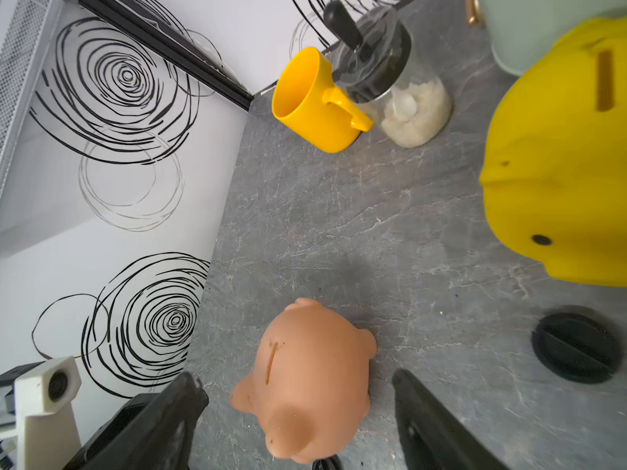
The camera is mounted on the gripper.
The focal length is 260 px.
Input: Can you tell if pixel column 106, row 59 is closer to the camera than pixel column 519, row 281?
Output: no
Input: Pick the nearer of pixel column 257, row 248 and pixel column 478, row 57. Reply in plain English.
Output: That's pixel column 478, row 57.
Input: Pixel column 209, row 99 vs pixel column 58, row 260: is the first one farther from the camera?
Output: yes
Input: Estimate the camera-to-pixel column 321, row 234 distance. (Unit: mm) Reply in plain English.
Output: Depth: 355 mm.
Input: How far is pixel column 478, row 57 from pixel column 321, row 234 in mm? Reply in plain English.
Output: Around 233 mm, point to point.
